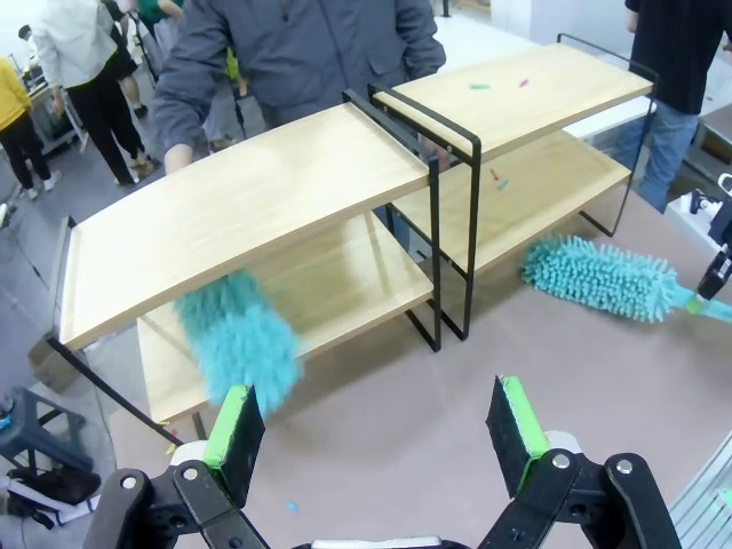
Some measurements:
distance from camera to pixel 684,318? 59.9 centimetres
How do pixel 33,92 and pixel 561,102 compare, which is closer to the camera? pixel 561,102
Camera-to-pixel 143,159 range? 229.6 centimetres
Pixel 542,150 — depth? 68.6 centimetres
